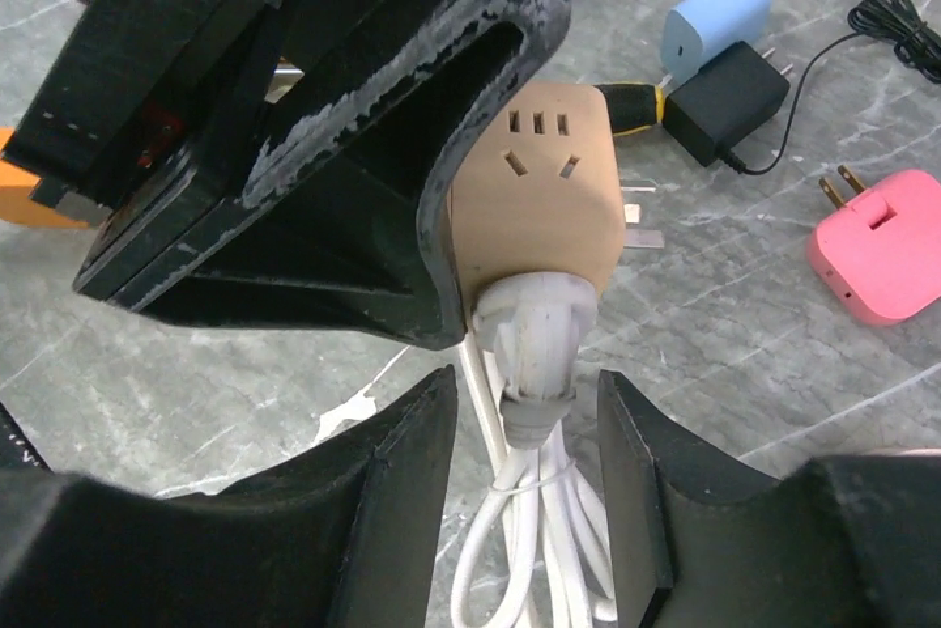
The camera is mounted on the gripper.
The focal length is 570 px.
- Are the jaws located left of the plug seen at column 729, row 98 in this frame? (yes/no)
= Yes
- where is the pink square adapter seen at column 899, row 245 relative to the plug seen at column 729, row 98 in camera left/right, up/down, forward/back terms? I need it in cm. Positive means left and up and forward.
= -7.2, -7.1, -1.5
